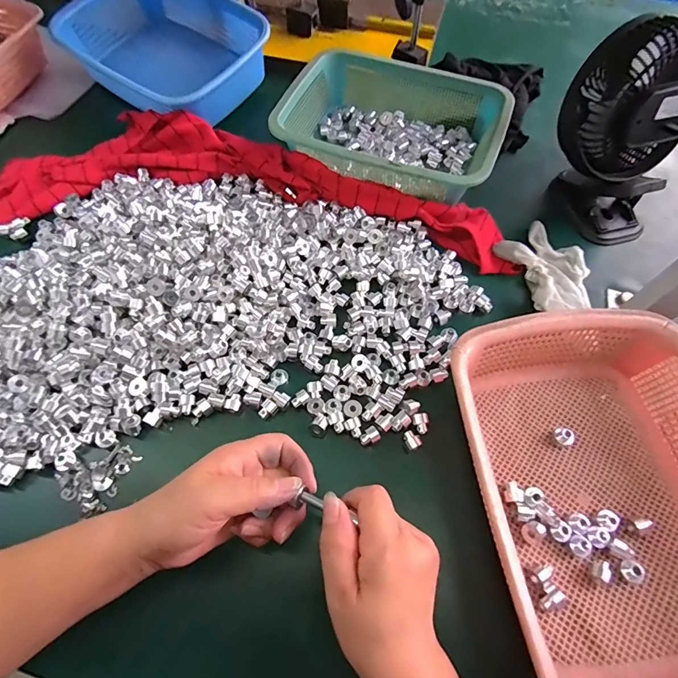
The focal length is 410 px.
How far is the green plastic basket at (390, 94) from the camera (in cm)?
54.4
